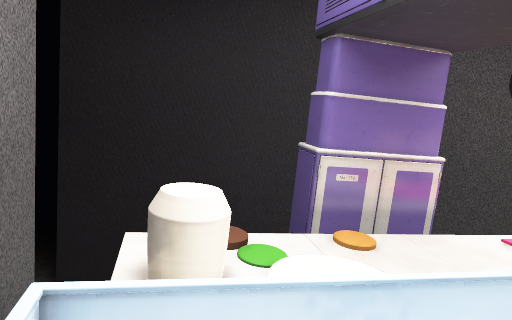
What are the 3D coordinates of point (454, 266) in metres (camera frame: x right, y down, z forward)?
(0.466, 0.250, 0.836)

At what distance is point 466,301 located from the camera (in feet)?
1.281

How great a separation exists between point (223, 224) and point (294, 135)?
1.570m

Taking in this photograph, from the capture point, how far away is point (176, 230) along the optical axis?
1.886ft

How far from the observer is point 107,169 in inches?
75.28

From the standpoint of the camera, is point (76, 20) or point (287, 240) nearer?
point (287, 240)

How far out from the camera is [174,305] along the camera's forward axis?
12.20 inches

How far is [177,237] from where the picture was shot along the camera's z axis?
57.7cm

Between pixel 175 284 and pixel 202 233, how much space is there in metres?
0.280

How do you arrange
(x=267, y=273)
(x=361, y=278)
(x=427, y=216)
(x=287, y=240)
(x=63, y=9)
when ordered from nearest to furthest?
(x=361, y=278), (x=267, y=273), (x=287, y=240), (x=427, y=216), (x=63, y=9)

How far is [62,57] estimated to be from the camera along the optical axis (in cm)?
177.1

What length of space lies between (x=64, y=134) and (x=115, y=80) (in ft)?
1.250

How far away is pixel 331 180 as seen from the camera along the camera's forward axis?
117.0 centimetres

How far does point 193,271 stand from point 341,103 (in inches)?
30.07

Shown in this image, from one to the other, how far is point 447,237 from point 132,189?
1.545 metres

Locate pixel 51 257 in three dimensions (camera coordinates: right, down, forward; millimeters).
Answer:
(-1294, 617, 2254)

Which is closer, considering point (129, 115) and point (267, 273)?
point (267, 273)

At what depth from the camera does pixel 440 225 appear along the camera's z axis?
8.232ft

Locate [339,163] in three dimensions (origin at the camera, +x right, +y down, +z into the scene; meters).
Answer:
(0.274, 0.011, 1.168)

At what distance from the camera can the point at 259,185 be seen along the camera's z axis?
2.135 meters

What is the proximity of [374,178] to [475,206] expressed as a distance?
1.806 m

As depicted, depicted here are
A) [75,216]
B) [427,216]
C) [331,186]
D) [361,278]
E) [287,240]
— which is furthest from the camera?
[75,216]

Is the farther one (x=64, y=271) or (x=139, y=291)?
(x=64, y=271)
